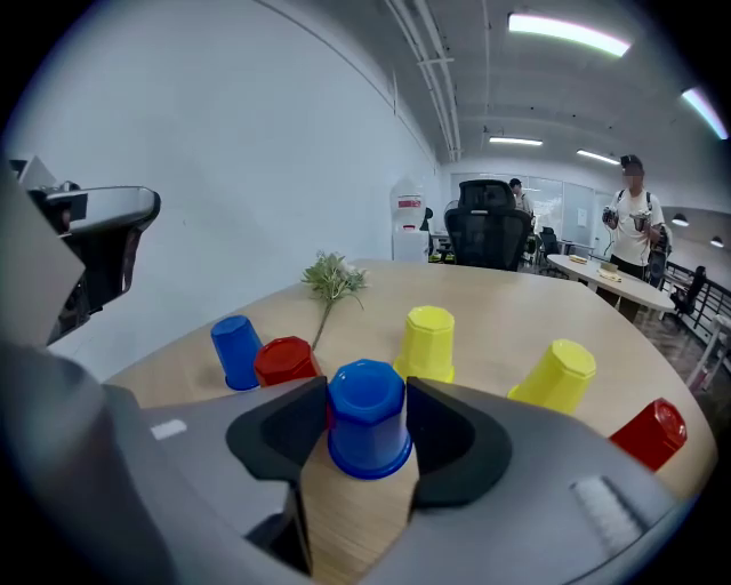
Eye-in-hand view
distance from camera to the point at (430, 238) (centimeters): 207.1
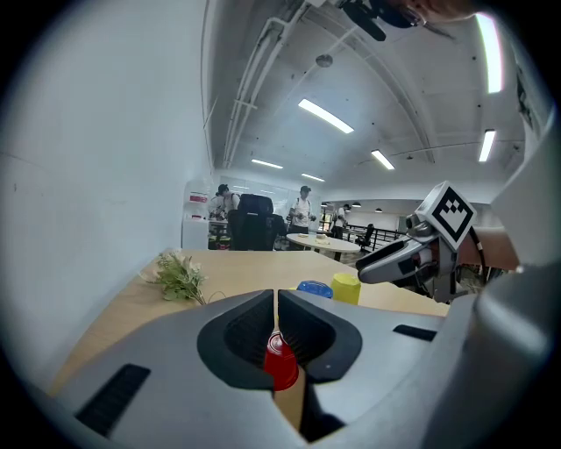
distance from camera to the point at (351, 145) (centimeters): 369.3
